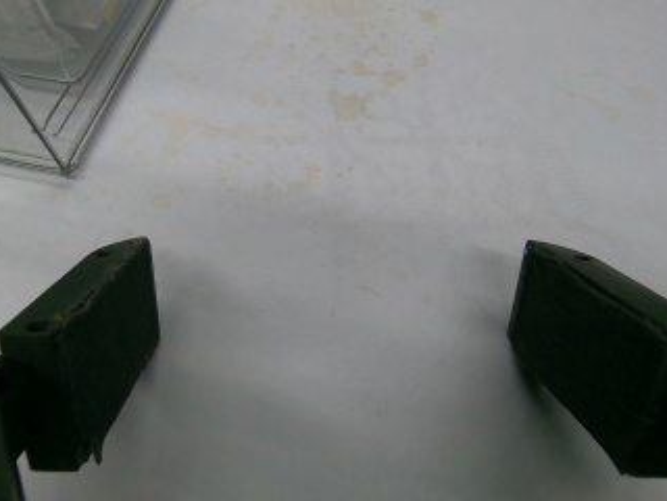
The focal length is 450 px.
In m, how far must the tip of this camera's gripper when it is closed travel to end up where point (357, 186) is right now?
0.03

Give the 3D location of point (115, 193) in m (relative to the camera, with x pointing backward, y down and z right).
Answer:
(-0.113, -0.015, -0.057)

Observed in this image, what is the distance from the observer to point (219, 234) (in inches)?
4.37

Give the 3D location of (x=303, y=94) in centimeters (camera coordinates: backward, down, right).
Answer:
(-13.4, -4.6, -0.9)

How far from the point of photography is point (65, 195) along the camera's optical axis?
11.2cm

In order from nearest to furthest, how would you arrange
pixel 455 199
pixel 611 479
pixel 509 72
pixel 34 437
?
1. pixel 34 437
2. pixel 611 479
3. pixel 455 199
4. pixel 509 72

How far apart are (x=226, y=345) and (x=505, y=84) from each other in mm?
114

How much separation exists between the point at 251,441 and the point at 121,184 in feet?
0.24

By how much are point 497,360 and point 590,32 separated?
122mm

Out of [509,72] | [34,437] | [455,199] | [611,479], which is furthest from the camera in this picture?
[509,72]

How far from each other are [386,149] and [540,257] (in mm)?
56

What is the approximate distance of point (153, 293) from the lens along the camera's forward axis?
0.279ft

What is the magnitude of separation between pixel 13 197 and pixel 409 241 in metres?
0.10

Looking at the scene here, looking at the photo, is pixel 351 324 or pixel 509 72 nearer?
pixel 351 324

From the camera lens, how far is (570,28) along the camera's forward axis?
15.8 cm

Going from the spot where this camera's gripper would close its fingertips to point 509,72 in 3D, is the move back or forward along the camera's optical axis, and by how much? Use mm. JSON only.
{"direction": "forward", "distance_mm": 33}

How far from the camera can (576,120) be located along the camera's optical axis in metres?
0.14

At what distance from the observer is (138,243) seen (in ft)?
0.27

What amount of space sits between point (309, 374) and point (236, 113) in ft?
0.25

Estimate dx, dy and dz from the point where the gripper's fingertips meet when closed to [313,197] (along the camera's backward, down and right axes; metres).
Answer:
(-0.006, -0.020, -0.005)

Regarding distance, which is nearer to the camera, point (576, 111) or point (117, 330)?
point (117, 330)

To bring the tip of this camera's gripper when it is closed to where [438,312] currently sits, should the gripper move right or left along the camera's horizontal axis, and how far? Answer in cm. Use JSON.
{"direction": "right", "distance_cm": 2.5}

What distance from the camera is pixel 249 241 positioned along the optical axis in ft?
0.36

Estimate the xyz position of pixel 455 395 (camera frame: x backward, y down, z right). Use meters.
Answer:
(-0.100, 0.031, 0.026)

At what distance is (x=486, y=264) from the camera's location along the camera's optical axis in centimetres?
11.5

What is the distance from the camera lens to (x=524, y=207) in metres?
0.12

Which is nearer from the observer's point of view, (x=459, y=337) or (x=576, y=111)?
(x=459, y=337)
